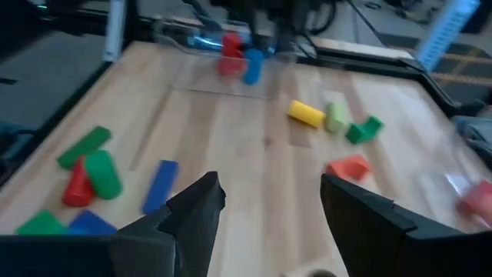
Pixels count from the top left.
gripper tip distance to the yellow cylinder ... 356 mm
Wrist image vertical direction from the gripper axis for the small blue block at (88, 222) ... down
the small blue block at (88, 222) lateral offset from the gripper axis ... 188 mm to the left
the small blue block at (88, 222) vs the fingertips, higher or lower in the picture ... lower
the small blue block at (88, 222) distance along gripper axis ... 124 mm
